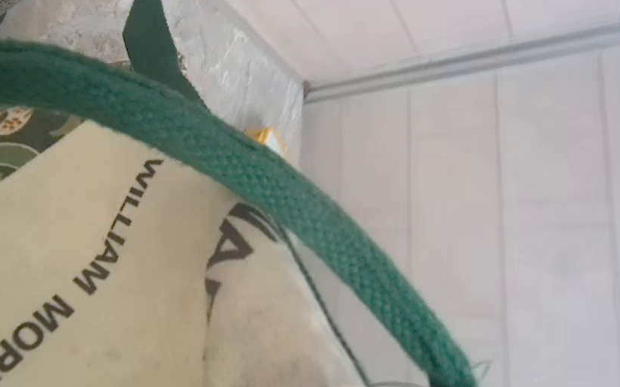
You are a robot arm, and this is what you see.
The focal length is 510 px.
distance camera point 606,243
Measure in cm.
~76.3 cm

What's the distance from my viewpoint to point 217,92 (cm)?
~67.3 cm

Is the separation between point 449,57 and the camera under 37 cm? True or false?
false

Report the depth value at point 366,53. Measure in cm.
~87.7 cm

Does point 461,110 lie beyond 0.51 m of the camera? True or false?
true

